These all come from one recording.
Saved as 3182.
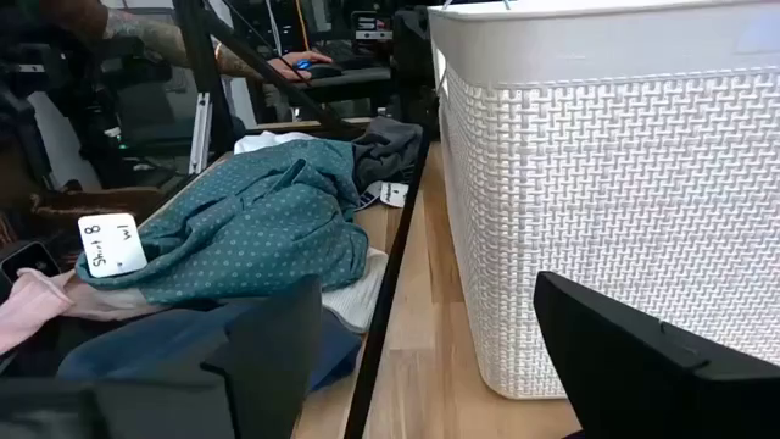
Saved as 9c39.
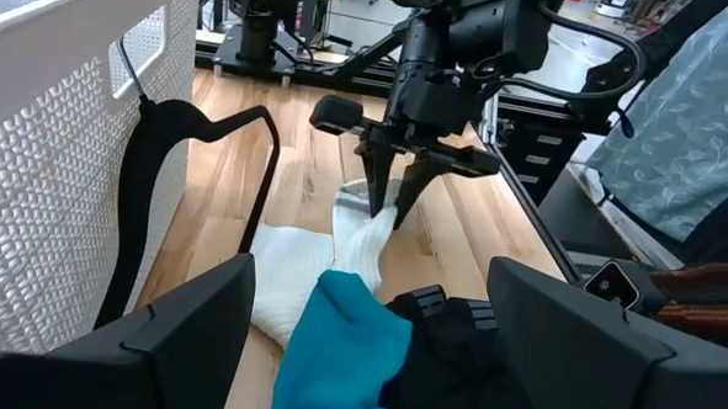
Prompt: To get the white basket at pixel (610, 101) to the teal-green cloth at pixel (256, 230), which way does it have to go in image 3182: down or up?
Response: down

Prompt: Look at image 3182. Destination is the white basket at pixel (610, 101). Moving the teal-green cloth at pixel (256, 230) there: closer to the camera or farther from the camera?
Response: closer

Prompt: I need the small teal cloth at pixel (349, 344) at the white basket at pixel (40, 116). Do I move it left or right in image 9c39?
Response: left

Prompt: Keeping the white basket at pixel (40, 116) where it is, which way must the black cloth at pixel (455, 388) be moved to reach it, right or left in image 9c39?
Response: left

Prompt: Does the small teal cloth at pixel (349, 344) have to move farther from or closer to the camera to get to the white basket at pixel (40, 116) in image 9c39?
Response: closer

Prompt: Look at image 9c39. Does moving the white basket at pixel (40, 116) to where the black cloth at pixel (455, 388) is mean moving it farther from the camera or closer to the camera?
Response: farther

